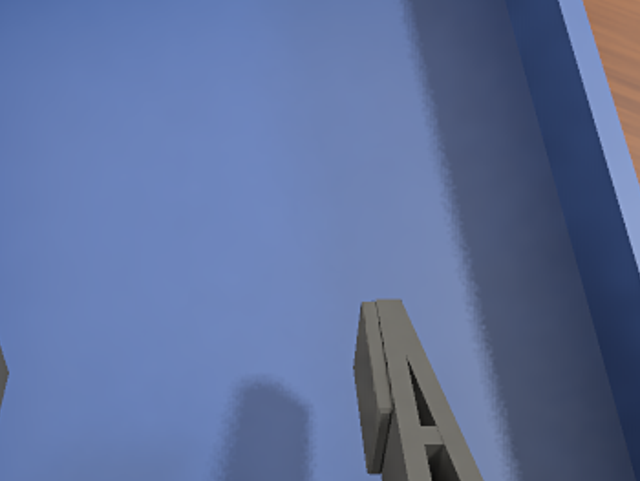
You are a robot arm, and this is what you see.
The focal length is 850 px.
| point [328, 245] depth estimate | 160 mm. |
| point [500, 167] camera distance | 163 mm. |
| the tray at [214, 258] depth from viewpoint | 161 mm. |
